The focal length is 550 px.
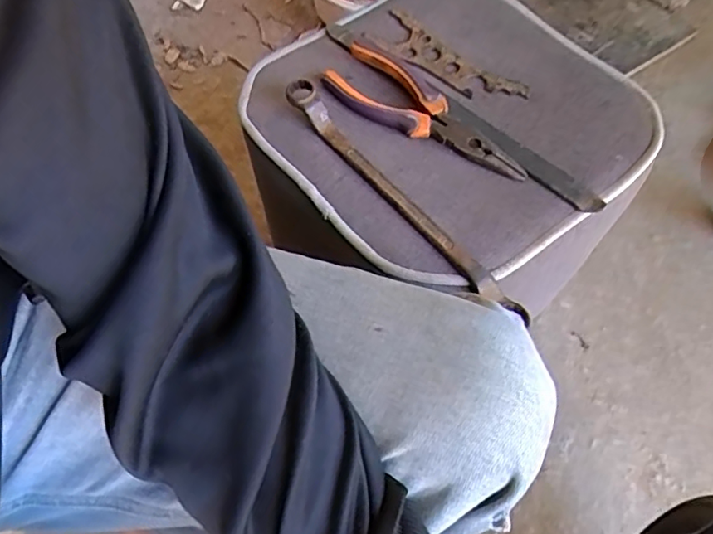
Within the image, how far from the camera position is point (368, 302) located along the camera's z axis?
29.6 centimetres

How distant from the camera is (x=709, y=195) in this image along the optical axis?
2.420ft

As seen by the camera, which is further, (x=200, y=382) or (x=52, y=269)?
(x=200, y=382)

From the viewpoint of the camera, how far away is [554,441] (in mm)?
647

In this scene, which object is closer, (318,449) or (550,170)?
(318,449)

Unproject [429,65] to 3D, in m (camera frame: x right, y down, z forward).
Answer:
(0.064, -0.176, 0.488)

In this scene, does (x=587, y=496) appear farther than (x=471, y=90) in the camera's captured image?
Yes

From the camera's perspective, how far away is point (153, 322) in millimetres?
208

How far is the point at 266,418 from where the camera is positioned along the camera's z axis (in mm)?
225

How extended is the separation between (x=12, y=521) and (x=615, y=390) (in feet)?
2.042

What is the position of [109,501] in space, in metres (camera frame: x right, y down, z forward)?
(-0.151, 0.143, 0.333)

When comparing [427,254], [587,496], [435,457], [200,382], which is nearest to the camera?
[200,382]

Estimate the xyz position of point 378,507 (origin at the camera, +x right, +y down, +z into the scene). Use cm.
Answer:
(1.0, 10.6, 24.3)

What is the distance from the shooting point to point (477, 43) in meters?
0.488

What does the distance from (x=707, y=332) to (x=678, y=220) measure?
0.152 m

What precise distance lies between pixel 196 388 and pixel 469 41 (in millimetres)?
394

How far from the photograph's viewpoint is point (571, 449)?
64.1cm

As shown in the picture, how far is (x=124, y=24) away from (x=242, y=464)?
0.577 feet

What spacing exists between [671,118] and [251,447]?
34.89 inches

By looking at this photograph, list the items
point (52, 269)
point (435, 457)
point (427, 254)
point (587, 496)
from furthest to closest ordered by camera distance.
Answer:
point (587, 496)
point (427, 254)
point (435, 457)
point (52, 269)

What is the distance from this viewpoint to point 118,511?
335 mm

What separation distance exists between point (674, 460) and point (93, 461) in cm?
60.1

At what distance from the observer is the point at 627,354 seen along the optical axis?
690 mm
